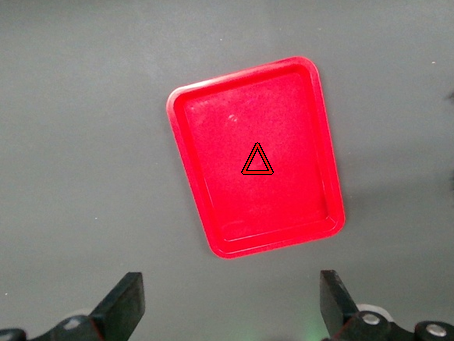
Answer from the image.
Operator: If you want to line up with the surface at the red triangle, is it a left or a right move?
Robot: Right
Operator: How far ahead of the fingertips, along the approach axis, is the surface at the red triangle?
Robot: 16.0 inches
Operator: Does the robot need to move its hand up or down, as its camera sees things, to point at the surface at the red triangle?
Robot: Up
